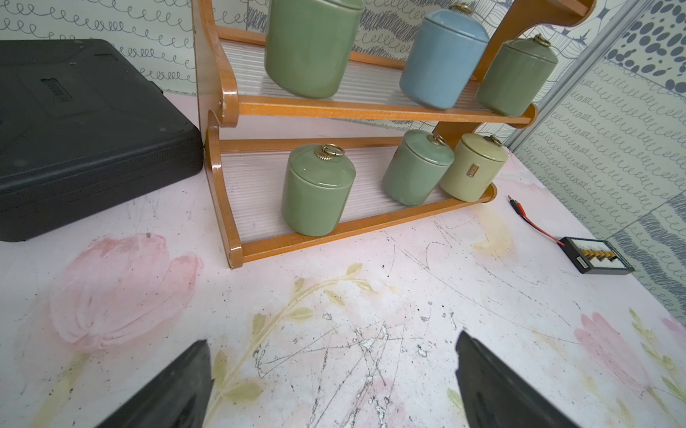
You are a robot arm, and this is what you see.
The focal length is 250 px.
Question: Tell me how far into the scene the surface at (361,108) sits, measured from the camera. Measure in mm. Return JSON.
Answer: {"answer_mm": 244}

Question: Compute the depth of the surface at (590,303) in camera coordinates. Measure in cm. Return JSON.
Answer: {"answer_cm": 43.8}

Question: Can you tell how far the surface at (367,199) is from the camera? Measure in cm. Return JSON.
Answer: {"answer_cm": 40.7}

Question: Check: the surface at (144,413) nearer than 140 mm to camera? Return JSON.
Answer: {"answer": true}

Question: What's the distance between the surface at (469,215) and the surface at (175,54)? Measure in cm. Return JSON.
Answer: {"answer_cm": 57.7}

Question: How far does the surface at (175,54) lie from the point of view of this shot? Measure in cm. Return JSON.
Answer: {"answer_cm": 41.2}

